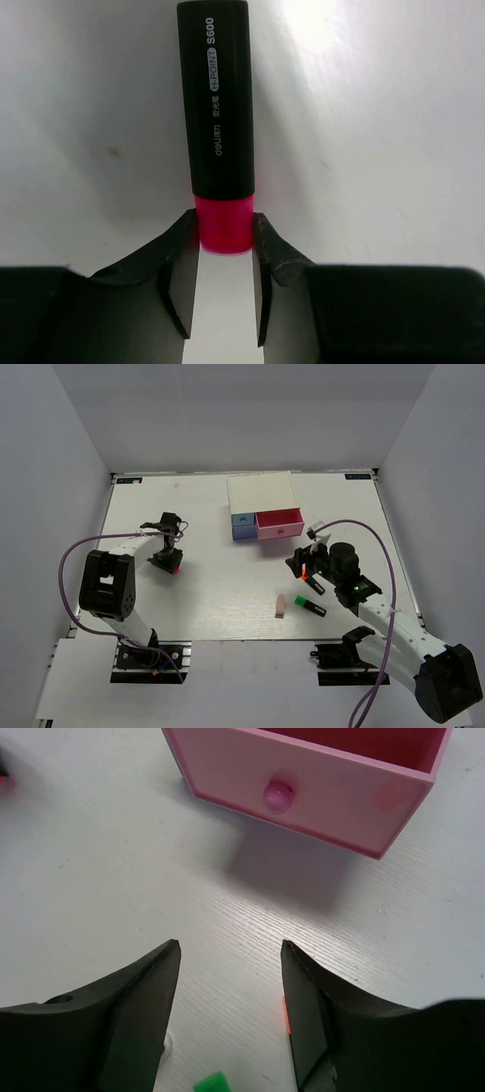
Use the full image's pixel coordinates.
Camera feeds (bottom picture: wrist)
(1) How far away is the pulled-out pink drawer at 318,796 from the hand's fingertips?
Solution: 10.2 cm, roughly.
